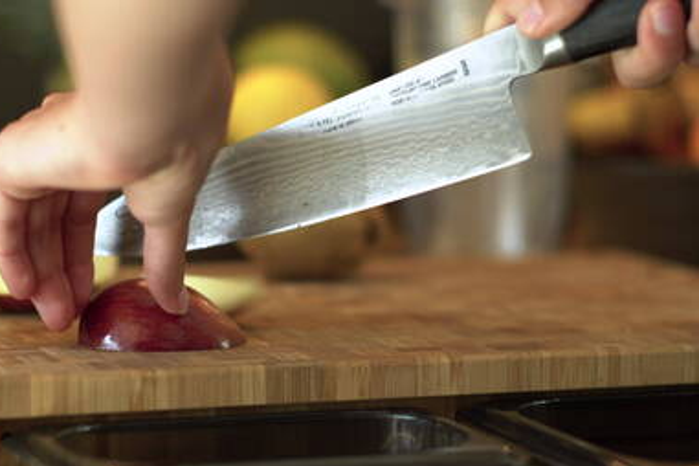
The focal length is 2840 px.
1. Checking: how far is the spot at pixel (266, 375) from the stainless steel blade at (360, 147) in m? Roughly is fine. Return JSON.
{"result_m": 0.12}
2. please estimate depth for the stainless steel blade at (360, 147)
(in m) Roughly is fine. Return JSON.
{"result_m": 1.20}
3. From this vantage point, how far off is the apple slice at (153, 323) in m? Roughly is fine. Return JSON.
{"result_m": 1.18}
4. How far back from the lens is the spot at pixel (373, 180) in m? Roughly is fine. Return JSON.
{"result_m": 1.21}
5. The spot at pixel (397, 441) closer than 0.77 m to the lens? Return JSON.
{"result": false}
